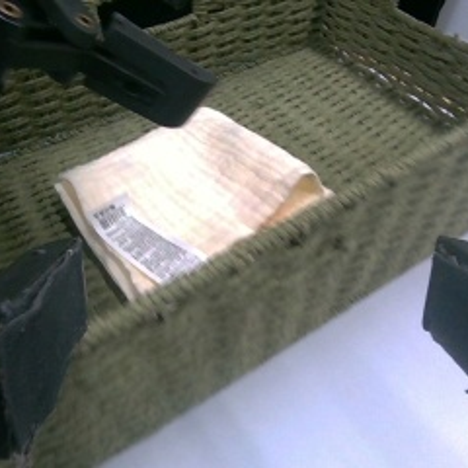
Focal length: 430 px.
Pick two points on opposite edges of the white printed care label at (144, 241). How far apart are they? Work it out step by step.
True span: about 2.6 cm
Endpoints: (130, 260), (155, 227)
Span in the image = sqrt((155 - 130)^2 + (260 - 227)^2) = 41 px
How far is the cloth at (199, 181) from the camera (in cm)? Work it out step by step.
True span: about 13.6 cm
Endpoints: (89, 241), (271, 144)
Span in the image = sqrt((271 - 89)^2 + (241 - 144)^2) = 206 px
Distance = focal length * true span / span in the image = 430 * 13.6 / 206 = 28.4 cm
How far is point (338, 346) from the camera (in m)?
0.242
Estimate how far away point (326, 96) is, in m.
0.384
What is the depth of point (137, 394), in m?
0.172
